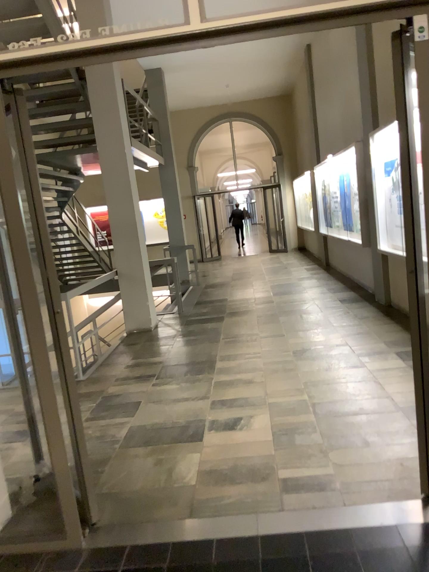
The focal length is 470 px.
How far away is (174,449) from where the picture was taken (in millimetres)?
3057

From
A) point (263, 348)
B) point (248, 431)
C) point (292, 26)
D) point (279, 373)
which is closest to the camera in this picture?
point (292, 26)

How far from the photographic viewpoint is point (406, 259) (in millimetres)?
2127

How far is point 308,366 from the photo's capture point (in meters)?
4.30

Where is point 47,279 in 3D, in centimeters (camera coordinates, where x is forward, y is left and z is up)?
(214, 76, 2)

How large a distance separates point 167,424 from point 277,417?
79 centimetres

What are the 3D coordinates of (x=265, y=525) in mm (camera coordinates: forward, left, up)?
(2201, -235, -1117)

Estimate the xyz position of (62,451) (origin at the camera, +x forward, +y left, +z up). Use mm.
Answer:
(2166, 698, -763)

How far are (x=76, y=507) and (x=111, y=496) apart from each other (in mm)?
348

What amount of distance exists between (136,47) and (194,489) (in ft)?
7.13

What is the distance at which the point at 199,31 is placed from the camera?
6.01ft

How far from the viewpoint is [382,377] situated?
3875mm

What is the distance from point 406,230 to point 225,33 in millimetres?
1090

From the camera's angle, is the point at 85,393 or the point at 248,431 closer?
the point at 248,431

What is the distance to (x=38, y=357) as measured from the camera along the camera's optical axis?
82.4 inches

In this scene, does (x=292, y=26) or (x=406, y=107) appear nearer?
(x=292, y=26)

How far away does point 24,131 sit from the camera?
6.66 feet

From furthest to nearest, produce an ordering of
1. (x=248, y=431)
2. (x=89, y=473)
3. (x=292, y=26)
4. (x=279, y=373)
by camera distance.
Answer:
(x=279, y=373) > (x=248, y=431) > (x=89, y=473) > (x=292, y=26)

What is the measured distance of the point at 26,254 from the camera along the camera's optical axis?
206cm

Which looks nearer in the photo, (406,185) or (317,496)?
(406,185)

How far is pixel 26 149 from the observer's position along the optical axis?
2049 mm

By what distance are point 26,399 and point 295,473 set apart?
147 cm

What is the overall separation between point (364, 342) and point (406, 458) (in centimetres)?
228
